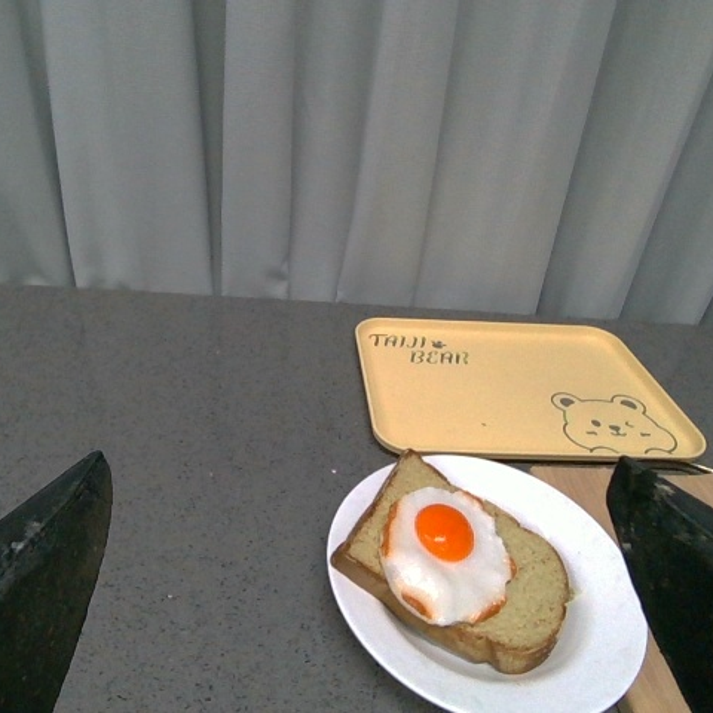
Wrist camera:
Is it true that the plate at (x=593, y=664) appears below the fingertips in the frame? yes
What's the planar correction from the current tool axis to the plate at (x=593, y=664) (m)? right by 0.162 m and down by 0.253 m
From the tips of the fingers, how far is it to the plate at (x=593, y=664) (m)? 0.328 m
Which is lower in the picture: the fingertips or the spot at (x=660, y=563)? the spot at (x=660, y=563)
